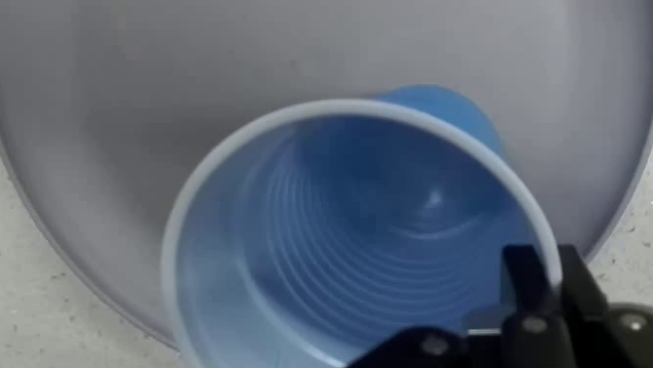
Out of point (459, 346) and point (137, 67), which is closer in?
Point (459, 346).
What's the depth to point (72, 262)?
Roughly 31.2 centimeters.
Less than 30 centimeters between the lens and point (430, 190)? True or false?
True.
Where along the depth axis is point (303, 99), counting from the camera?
Roughly 29.1 centimeters.
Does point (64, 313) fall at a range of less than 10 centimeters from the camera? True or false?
False.
